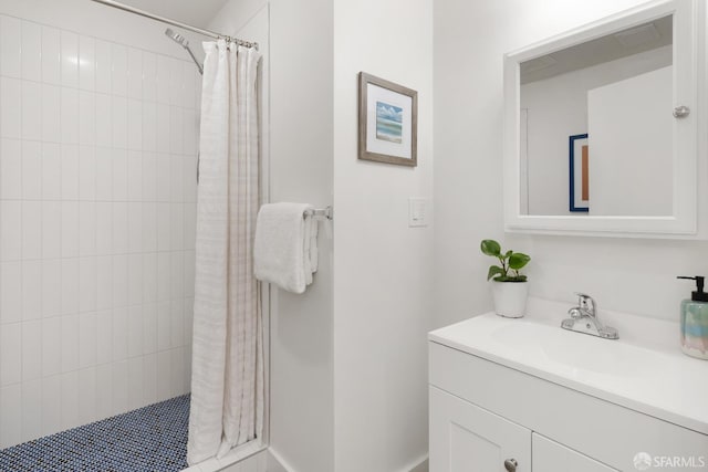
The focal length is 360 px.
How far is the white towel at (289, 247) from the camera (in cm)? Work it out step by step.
Opposite edges: (288, 202), (289, 292)
Real size ≈ 34.0 cm
Size in pixels = sqrt((289 - 288)^2 + (292 - 202)^2) = 90 px
Depth = focal length * real size / size in pixels = 360 * 34.0 / 90 = 136.0 cm
